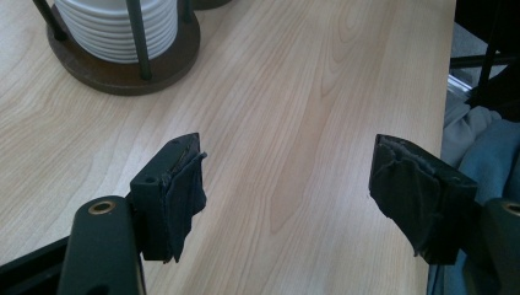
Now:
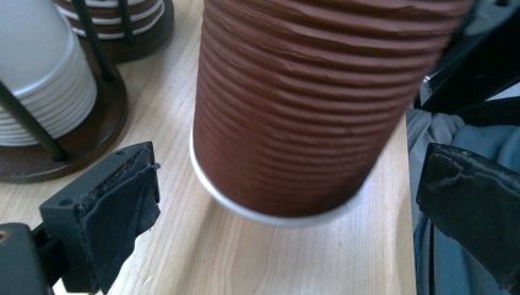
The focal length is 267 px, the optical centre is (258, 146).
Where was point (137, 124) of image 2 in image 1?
[205, 64]
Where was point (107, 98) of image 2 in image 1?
[184, 37]
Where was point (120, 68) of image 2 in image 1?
[196, 13]
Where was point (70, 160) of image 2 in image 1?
[153, 81]
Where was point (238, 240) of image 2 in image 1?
[280, 173]
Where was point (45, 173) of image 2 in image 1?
[133, 88]
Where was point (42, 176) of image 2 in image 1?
[130, 90]
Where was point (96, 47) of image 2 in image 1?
out of view
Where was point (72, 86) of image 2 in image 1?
[166, 16]
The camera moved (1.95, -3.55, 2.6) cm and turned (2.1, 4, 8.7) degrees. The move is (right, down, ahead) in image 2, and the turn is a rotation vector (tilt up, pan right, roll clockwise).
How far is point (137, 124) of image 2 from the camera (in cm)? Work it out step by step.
Match in image 1: (205, 64)
Lens distortion: small
Without the rotation = (205, 64) rotated by (-2.1, -4, -8.7) degrees = (175, 84)
Disparity in y = 84 - 124 = -40 px
Pixels from centre = 84 - 146 = -62 px
Depth = (focal length × move down - pixels from centre × move ahead) / disparity = (267 × (-3.55) - (-62) × 2.6) / (-40) = (-947.85 - (-161.2)) / (-40) = -786.65 / (-40) = 19.7 cm
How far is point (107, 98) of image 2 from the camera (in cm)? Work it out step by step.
Match in image 1: (184, 37)
Lens distortion: small
Without the rotation = (184, 37) rotated by (-2.1, -4, -8.7) degrees = (149, 60)
Disparity in x = 149 - 107 = 42 px
Pixels from centre = 149 - 258 = -109 px
Depth = (focal length × move right - pixels from centre × move ahead) / disparity = (267 × 1.95 - (-109) × 2.6) / 42 = (520.65 - (-283.4)) / 42 = 804.05 / 42 = 19.1 cm
